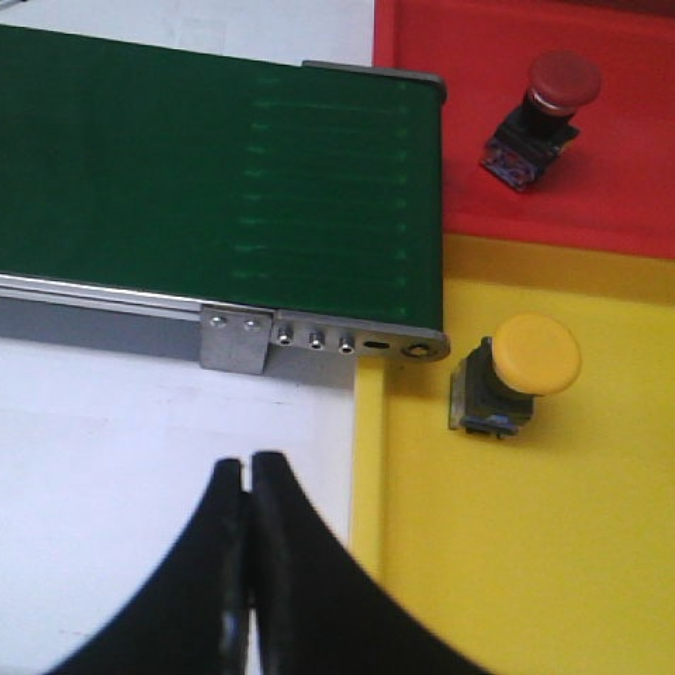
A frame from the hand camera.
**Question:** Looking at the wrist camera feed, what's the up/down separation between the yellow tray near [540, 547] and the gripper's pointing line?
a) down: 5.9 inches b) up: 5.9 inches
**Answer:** a) down: 5.9 inches

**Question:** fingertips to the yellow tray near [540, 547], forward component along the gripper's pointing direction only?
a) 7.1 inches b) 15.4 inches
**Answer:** a) 7.1 inches

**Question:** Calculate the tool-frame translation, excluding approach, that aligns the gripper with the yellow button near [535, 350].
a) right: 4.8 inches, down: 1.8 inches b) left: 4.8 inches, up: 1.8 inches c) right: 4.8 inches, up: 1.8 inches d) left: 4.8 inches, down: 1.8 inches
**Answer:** a) right: 4.8 inches, down: 1.8 inches

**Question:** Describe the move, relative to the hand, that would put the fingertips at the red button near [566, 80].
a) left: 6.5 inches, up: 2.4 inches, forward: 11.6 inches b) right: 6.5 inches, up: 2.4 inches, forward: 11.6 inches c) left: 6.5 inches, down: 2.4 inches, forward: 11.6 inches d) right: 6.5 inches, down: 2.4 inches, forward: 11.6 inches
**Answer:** b) right: 6.5 inches, up: 2.4 inches, forward: 11.6 inches

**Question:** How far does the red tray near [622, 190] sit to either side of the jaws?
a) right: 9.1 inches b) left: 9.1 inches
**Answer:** a) right: 9.1 inches

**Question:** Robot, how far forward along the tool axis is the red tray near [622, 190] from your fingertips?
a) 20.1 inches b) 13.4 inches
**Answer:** b) 13.4 inches

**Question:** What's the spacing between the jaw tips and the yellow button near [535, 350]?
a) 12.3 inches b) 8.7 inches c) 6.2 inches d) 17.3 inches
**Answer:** b) 8.7 inches

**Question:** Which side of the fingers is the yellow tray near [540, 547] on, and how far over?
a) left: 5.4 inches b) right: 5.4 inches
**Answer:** b) right: 5.4 inches

